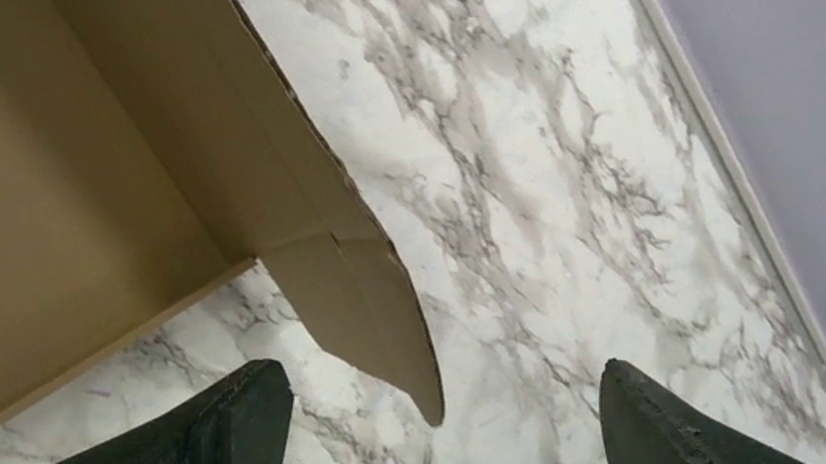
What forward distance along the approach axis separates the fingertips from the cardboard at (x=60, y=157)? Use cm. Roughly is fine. 20
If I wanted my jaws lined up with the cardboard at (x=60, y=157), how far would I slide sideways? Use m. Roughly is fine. 0.21 to the left
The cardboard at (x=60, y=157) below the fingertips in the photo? no
